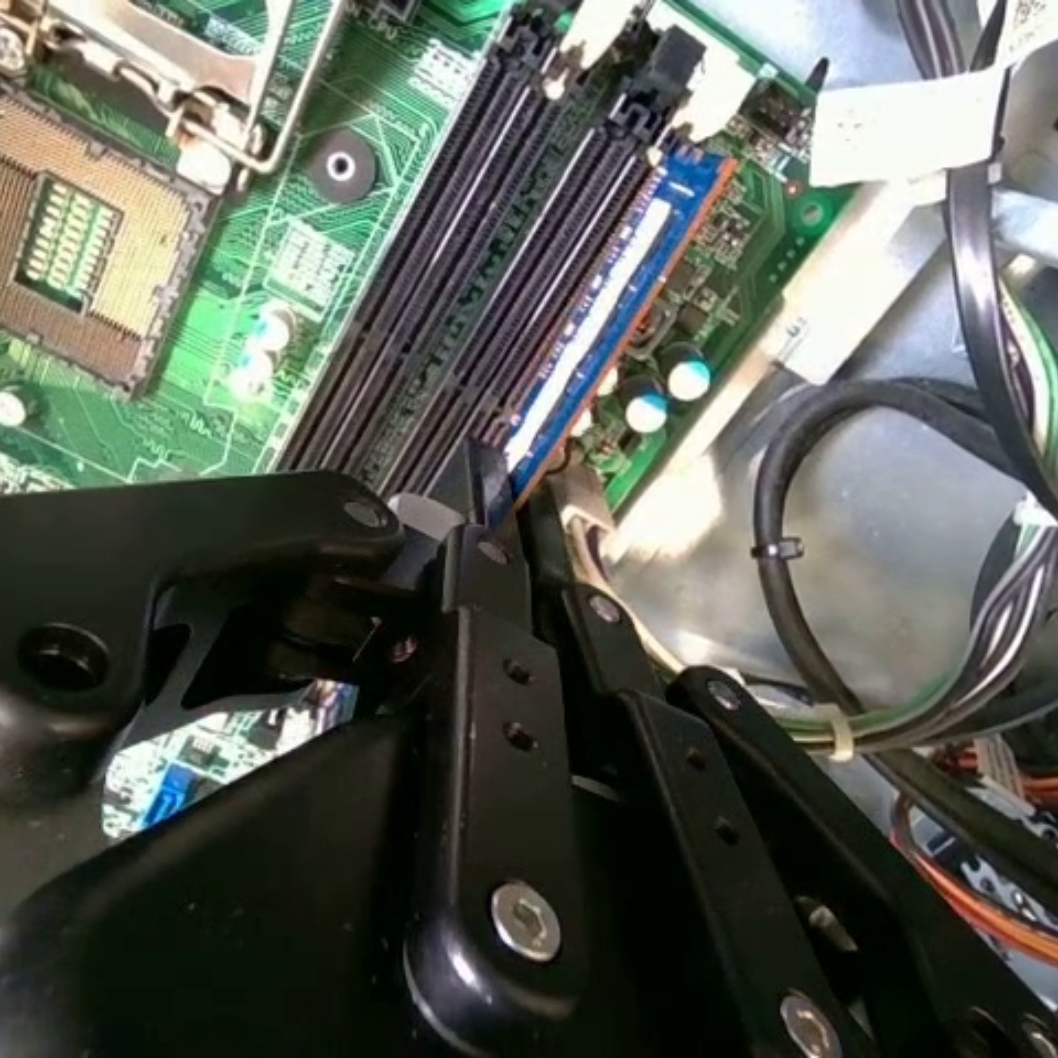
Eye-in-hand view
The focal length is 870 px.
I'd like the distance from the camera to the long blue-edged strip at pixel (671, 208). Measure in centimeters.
The range from the camera to the long blue-edged strip at pixel (671, 208) is 14.0 cm.
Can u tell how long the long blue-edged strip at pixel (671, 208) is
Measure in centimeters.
Taking its longest dimension, the long blue-edged strip at pixel (671, 208) measures about 6.0 cm.
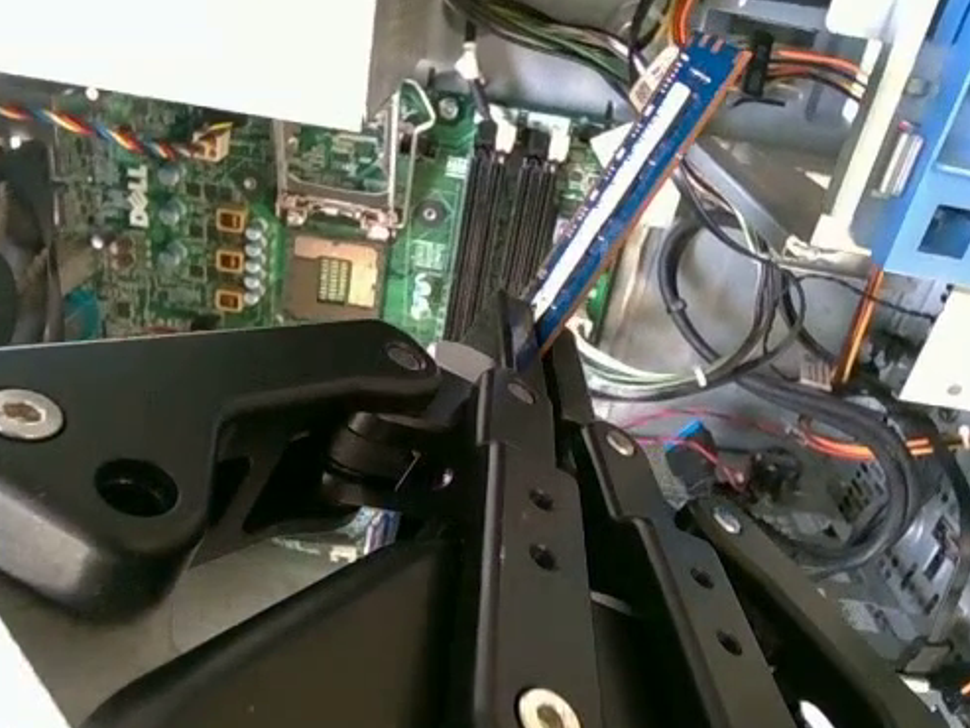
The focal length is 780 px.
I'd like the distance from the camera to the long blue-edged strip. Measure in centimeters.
The range from the camera to the long blue-edged strip is 13.4 cm.
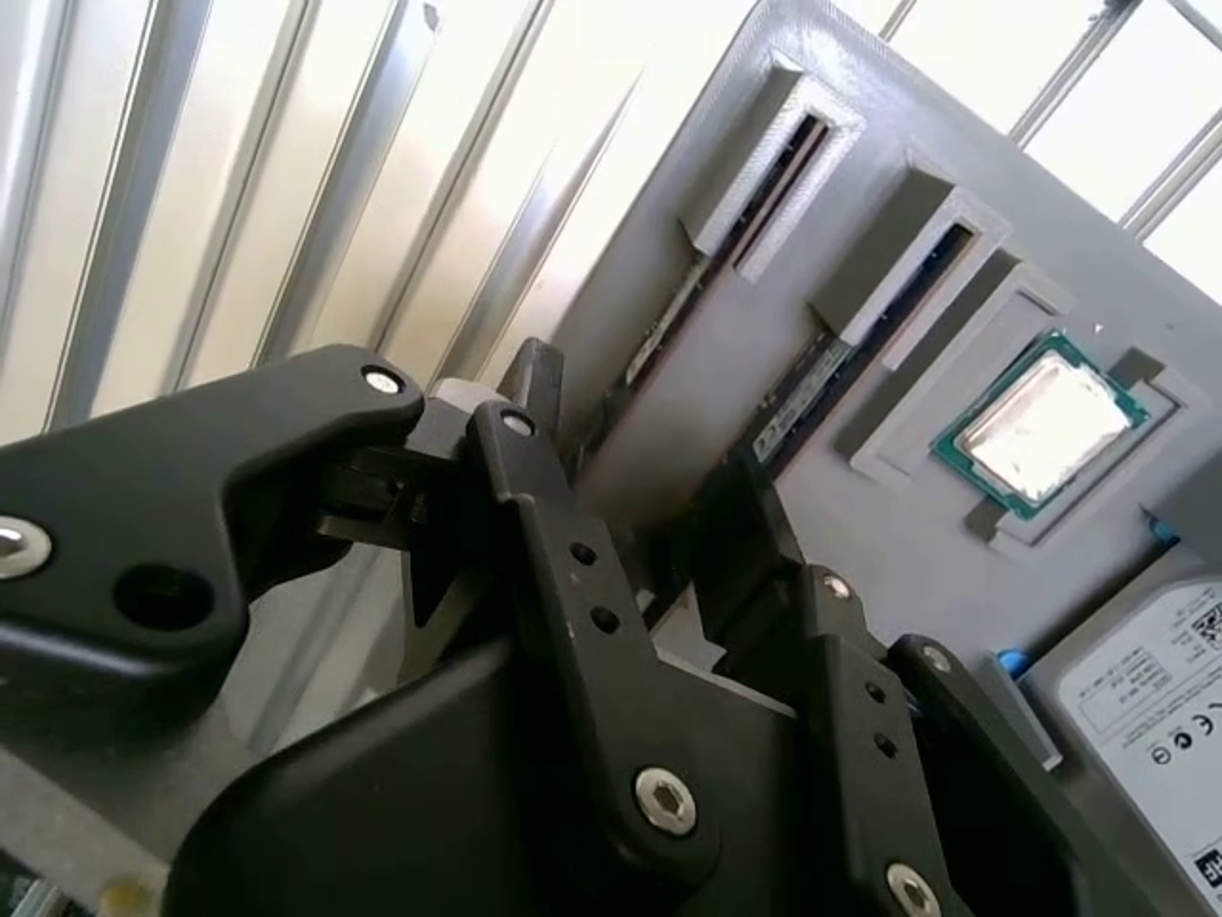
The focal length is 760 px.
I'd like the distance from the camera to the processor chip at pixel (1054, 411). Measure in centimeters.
The range from the camera to the processor chip at pixel (1054, 411) is 17.4 cm.
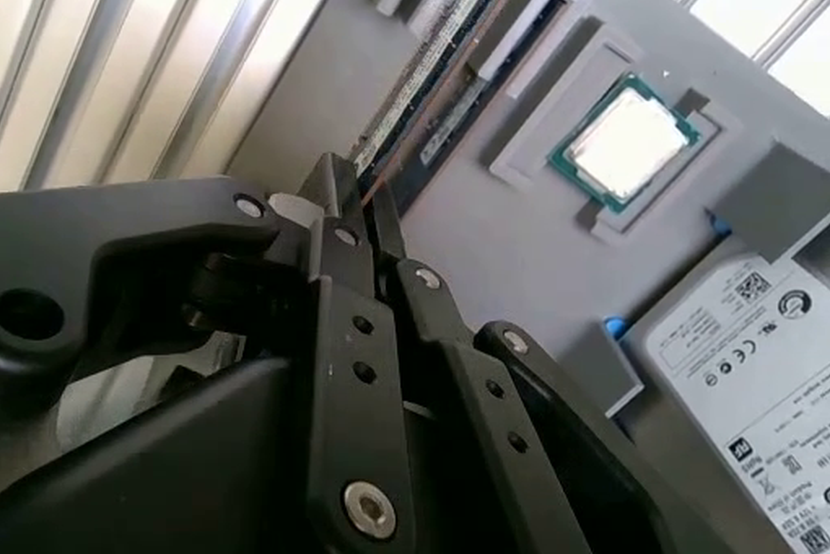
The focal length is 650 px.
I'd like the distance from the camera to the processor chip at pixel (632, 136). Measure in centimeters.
The range from the camera to the processor chip at pixel (632, 136) is 21.0 cm.
